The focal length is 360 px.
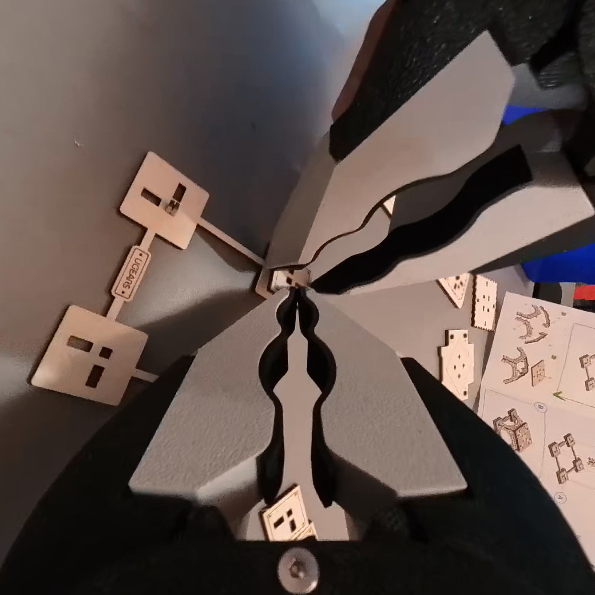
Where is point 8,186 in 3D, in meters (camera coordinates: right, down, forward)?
(-0.081, -0.031, 0.103)

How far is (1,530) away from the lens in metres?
0.095

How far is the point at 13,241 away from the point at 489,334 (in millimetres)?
348

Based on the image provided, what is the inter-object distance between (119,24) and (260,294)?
0.105 metres

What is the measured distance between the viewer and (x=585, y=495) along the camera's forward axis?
259 millimetres

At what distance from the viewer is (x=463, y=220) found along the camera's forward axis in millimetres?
117

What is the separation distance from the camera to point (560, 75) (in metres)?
0.080

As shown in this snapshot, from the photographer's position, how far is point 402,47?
0.078 meters

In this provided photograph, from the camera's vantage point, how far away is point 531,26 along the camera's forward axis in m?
0.074

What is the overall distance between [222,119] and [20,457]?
0.454ft

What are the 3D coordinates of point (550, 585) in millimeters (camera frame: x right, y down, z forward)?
(37, 42, 49)

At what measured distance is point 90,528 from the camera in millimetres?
55

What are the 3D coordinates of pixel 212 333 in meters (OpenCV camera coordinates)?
(-0.034, 0.015, 0.143)

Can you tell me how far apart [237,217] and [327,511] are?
0.501ft

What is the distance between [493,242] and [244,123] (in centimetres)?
11.1

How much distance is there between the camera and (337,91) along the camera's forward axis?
0.202 meters

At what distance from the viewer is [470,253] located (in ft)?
0.410
